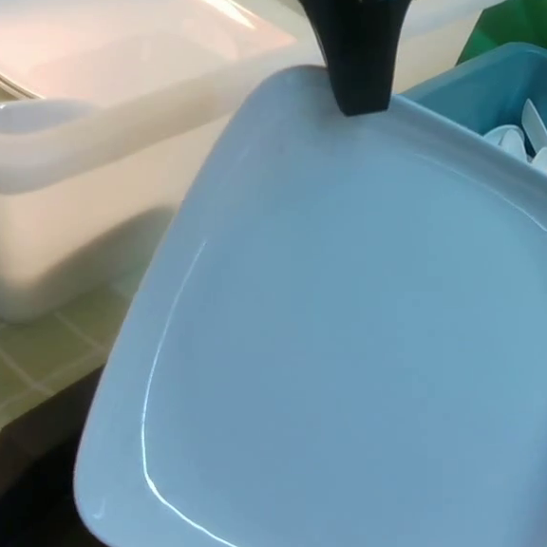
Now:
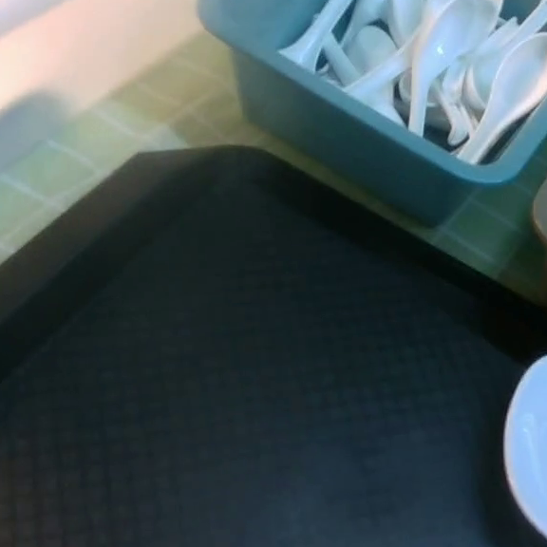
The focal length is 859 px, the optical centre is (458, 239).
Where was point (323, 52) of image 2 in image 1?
hidden
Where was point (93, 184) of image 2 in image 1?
hidden
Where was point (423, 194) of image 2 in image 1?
hidden
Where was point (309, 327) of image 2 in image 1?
hidden
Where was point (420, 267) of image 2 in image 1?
hidden
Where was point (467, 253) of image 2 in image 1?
out of view
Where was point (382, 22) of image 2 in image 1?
hidden
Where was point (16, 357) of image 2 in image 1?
hidden
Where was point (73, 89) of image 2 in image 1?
hidden
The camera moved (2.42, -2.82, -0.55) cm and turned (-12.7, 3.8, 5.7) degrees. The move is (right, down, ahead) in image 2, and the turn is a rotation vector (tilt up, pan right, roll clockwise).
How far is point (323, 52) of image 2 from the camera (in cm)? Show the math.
Same point in image 1: hidden, so can't triangulate
Estimated depth ≈ 63.3 cm
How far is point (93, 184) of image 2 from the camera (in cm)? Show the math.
Same point in image 1: hidden, so can't triangulate
Estimated depth ≈ 55.3 cm
